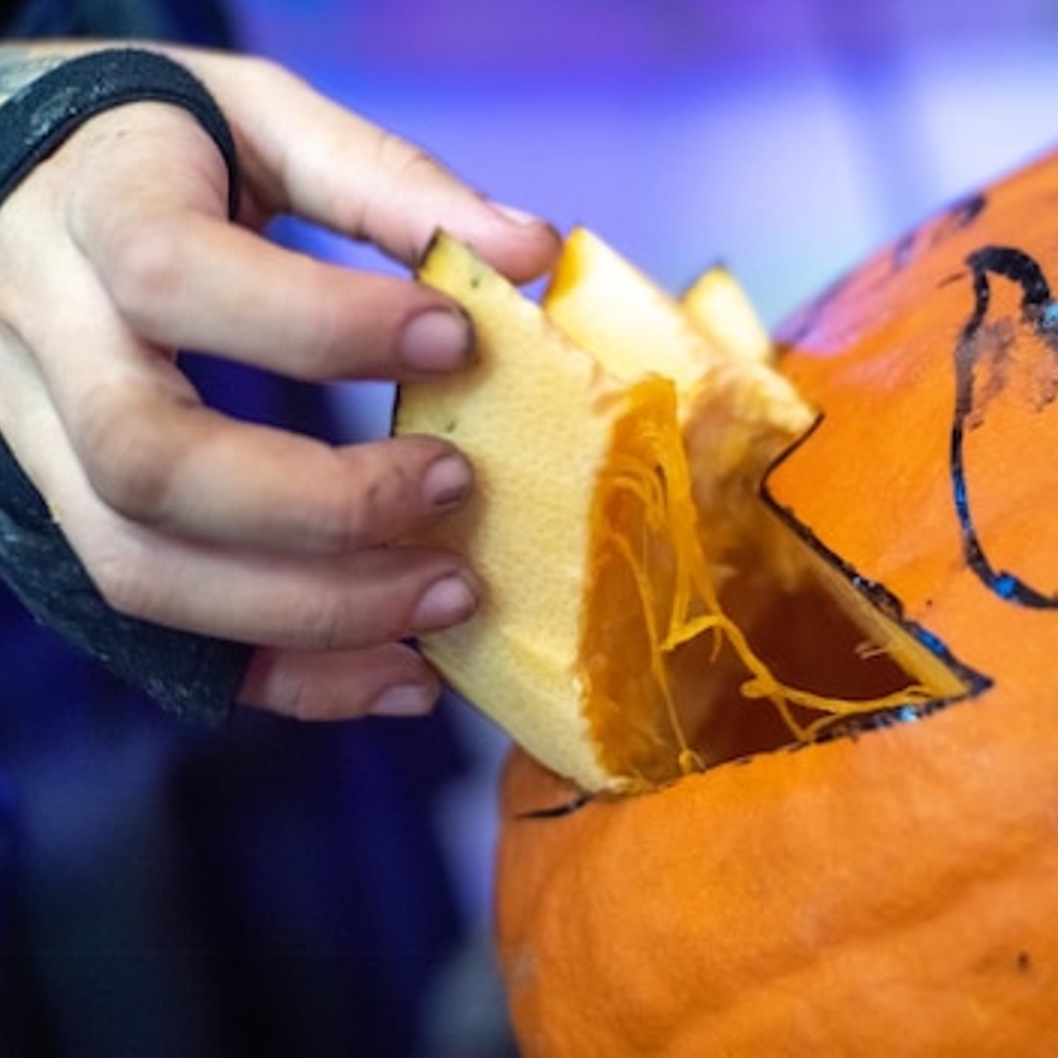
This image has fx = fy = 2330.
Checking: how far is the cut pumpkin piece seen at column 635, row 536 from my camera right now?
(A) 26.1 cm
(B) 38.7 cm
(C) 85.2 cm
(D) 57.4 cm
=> B
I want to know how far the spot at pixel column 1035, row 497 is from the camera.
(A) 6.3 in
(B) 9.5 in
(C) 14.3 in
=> C
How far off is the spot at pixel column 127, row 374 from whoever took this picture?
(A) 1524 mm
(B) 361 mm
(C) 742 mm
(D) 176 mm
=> B
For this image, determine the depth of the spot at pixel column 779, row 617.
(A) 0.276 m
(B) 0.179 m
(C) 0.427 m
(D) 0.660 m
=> C
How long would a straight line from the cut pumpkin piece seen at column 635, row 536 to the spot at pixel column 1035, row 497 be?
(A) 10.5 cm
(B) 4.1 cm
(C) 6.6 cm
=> C
